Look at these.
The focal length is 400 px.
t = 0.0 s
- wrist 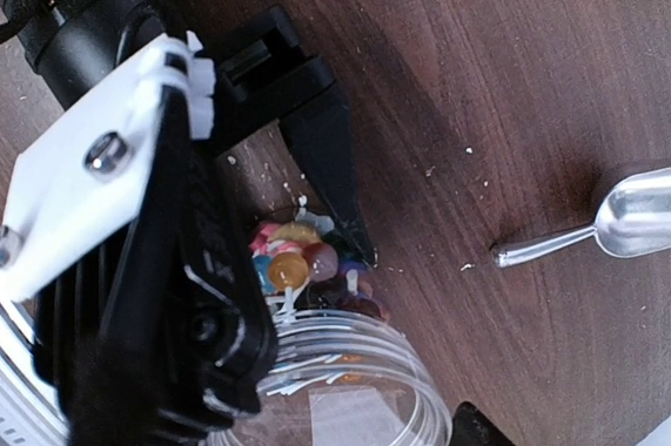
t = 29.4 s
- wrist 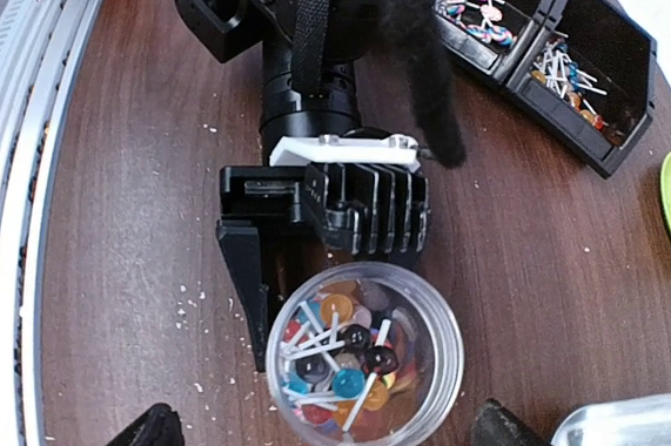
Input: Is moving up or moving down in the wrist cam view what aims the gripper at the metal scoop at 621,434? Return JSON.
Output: {"estimate": "down"}
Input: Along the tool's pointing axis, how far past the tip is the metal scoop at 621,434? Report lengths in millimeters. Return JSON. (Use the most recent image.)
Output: {"estimate_mm": 50}
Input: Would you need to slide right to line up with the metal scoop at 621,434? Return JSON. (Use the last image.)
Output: {"estimate": true}
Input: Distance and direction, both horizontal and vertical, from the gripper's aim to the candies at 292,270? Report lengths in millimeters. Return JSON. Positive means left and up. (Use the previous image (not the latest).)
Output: {"left_mm": 11, "up_mm": 13}
